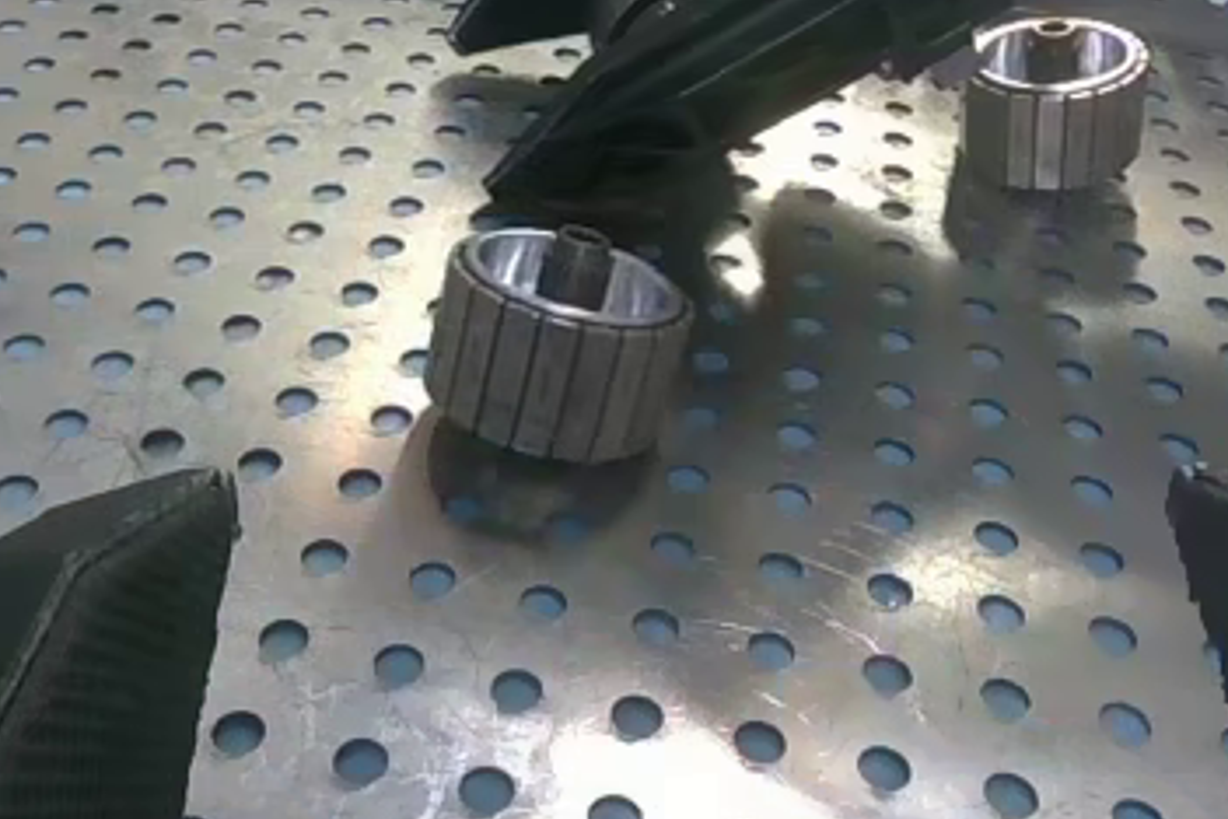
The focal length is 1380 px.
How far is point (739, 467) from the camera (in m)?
0.203
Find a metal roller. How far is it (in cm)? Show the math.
Pixel: (558, 348)
Opposite edges: (440, 316), (676, 368)
Span in the image = √((676 − 440)² + (368 − 316)²) = 242 px
True span ≈ 3.4 cm
Depth = focal length × true span / span in the image = 1380 × 3.4 / 242 = 19.4 cm
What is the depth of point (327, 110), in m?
0.280
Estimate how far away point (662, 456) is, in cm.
20.3
